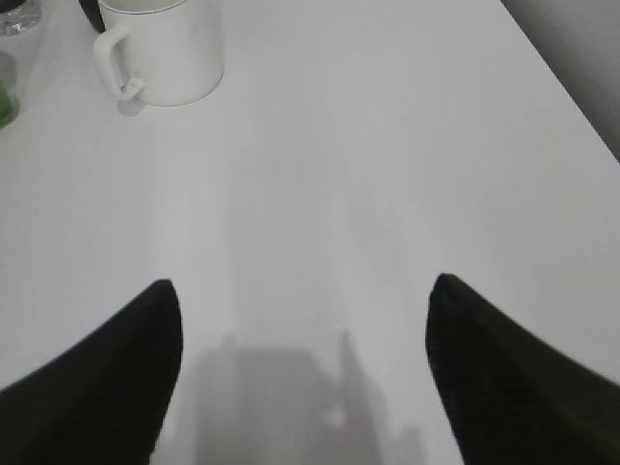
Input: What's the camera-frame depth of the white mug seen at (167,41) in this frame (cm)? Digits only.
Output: 35.8
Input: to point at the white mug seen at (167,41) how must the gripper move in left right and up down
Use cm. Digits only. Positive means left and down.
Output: [10.0, -4.3]
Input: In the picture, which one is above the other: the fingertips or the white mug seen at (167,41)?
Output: the white mug seen at (167,41)
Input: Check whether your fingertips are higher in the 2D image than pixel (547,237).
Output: no
